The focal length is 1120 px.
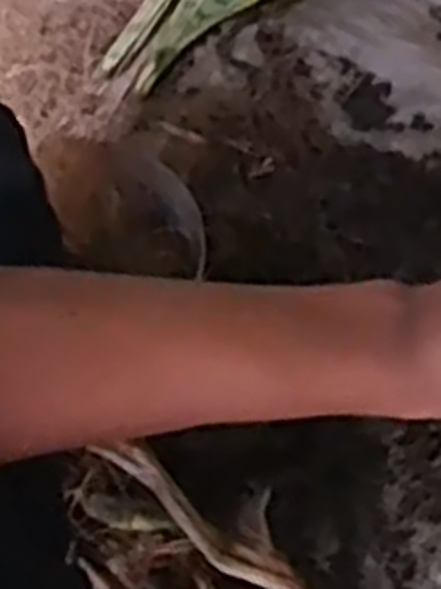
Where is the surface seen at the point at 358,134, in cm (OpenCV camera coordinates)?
(10.7, -12.4, 86.6)

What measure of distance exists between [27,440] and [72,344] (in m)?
0.04

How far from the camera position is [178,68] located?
0.88 metres

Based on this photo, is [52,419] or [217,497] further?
[217,497]

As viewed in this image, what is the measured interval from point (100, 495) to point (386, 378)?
0.43 m

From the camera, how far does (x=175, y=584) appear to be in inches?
31.71

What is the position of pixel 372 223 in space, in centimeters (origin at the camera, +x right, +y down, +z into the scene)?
(11.5, -5.4, 85.4)

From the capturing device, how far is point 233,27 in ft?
2.92

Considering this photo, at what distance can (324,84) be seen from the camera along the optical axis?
2.897 feet

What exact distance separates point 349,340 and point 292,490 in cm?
39.7

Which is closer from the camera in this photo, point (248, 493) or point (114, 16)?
point (248, 493)

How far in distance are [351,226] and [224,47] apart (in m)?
0.18

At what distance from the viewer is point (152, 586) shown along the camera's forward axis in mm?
806

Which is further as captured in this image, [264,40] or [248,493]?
[264,40]

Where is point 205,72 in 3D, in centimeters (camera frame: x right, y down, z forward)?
(-1.2, -17.7, 88.4)

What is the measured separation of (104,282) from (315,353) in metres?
0.08

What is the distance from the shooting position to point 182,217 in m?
0.76

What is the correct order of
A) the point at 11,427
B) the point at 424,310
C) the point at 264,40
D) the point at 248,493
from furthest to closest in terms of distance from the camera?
the point at 264,40 → the point at 248,493 → the point at 424,310 → the point at 11,427

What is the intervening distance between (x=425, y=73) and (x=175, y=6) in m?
0.20

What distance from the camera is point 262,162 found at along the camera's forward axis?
85.0 centimetres

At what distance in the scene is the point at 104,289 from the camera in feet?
1.35

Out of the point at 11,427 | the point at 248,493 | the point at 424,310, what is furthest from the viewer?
the point at 248,493

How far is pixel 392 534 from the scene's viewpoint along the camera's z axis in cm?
81.9
